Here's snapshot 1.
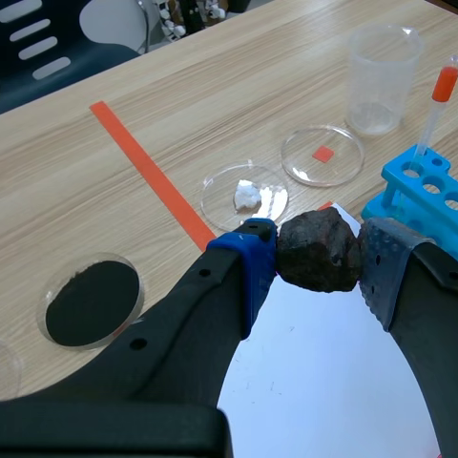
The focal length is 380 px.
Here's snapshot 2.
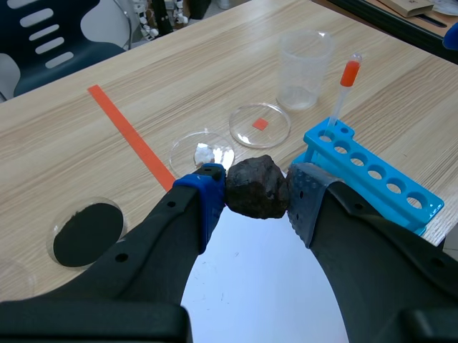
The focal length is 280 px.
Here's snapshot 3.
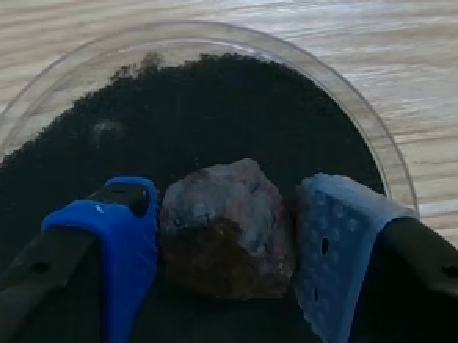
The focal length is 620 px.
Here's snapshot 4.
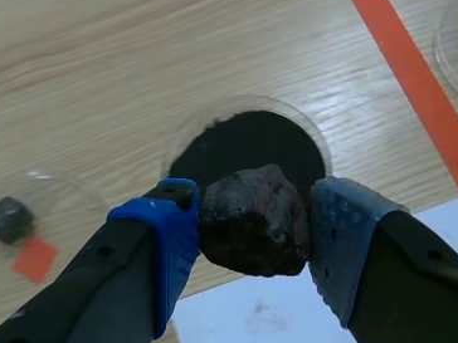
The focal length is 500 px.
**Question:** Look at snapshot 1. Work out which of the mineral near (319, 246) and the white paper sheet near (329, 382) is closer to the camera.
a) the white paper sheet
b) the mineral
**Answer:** b) the mineral

